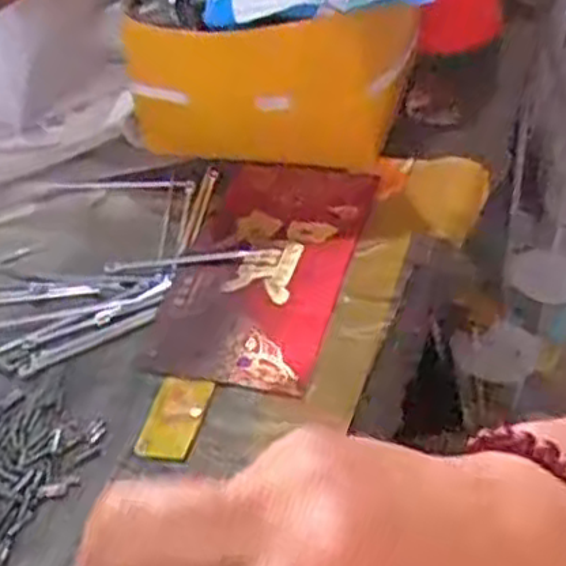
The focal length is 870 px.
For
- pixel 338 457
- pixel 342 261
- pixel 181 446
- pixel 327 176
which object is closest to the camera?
pixel 338 457

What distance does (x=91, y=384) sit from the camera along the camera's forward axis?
41.3 centimetres

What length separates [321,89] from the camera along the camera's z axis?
1.670 feet

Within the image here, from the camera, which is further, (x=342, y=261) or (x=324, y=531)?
(x=342, y=261)

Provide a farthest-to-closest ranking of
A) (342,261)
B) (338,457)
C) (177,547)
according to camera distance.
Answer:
(342,261), (338,457), (177,547)

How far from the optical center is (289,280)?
0.444 meters

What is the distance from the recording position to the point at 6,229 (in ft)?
1.678

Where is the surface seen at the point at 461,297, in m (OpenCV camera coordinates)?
(0.191, 0.015, 0.934)

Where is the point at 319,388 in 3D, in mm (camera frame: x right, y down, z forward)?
(16, 48, 398)

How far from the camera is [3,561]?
35.0cm

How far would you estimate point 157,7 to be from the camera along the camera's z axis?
0.526 metres

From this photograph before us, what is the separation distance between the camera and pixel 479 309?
0.942 metres

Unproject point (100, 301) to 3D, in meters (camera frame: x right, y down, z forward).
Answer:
(-0.095, 0.009, 0.451)

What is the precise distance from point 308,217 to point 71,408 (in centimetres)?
16.8

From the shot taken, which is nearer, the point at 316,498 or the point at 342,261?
the point at 316,498

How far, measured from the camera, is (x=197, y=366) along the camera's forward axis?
414 mm

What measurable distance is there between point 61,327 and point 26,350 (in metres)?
0.021

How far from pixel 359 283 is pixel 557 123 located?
0.780 m

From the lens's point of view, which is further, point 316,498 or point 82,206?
point 82,206

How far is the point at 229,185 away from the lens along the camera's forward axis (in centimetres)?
51.2

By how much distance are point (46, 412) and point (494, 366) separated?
64.0 cm

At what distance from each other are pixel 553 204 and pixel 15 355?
944mm

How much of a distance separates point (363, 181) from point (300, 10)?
0.379 ft
